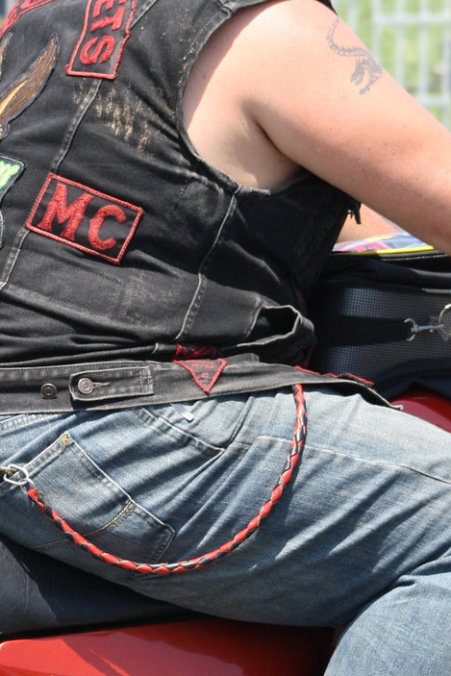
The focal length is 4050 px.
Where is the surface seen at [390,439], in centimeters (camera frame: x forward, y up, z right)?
(521, -13, 21)

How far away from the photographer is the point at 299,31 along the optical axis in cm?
512

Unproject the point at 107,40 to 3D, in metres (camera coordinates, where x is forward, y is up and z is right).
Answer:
(5.21, 0.38, -0.15)

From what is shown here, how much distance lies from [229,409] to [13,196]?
40 cm

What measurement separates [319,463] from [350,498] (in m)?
0.06

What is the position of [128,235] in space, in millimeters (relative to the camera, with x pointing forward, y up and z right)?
(5120, 130, -123)

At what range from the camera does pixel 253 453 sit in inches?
200

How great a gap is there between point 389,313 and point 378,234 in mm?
991

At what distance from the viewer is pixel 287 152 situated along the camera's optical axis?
203 inches

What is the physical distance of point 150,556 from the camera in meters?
5.12

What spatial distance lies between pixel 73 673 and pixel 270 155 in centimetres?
71

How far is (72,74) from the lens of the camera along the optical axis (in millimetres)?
5225

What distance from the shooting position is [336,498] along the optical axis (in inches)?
202

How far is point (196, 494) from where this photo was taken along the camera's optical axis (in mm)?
5085

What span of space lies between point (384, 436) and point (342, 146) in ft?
1.26

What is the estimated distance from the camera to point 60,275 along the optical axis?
16.9ft

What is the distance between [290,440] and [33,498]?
0.33 m

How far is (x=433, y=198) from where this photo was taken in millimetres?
5208
